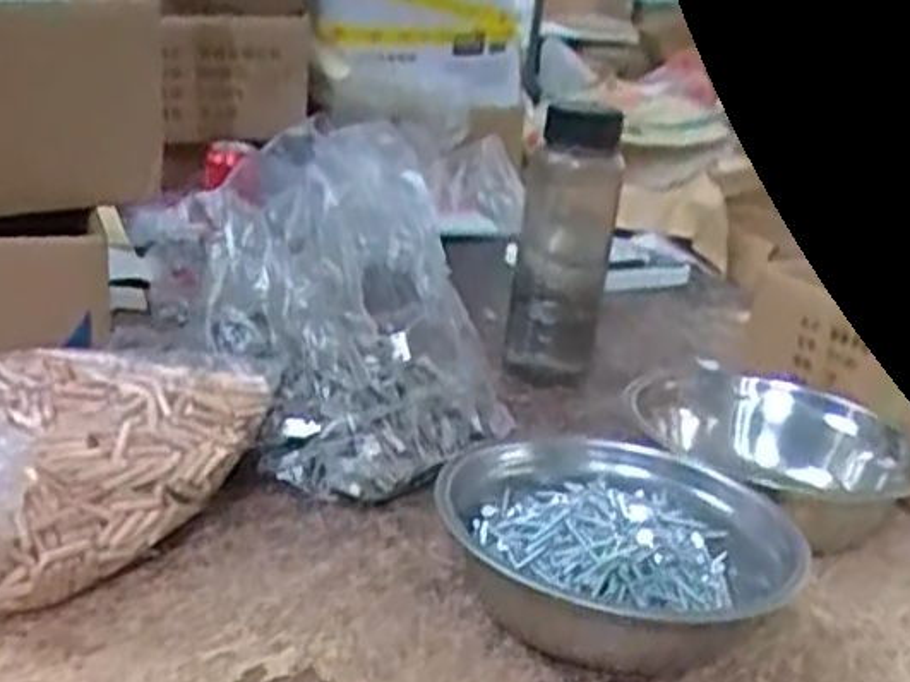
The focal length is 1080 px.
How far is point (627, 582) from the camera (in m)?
0.583
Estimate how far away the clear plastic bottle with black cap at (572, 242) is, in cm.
97.9
